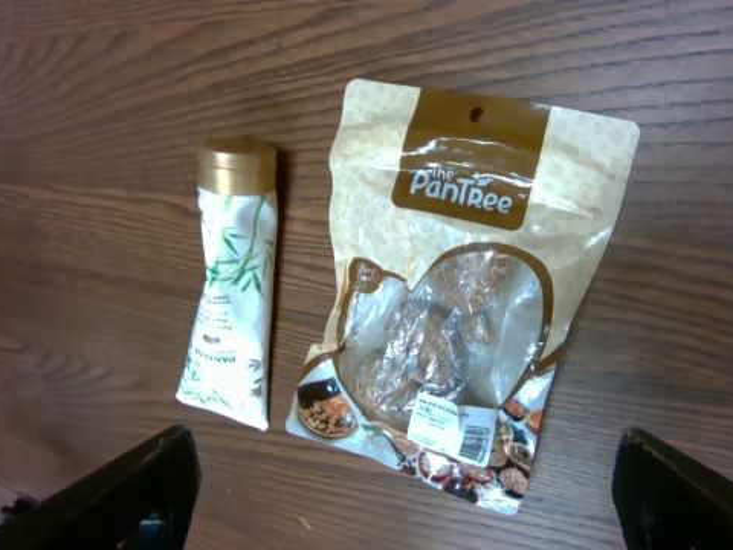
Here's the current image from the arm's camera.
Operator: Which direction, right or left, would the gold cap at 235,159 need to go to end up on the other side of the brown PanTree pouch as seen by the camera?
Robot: right
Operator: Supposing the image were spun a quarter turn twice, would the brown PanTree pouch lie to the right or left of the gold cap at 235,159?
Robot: left
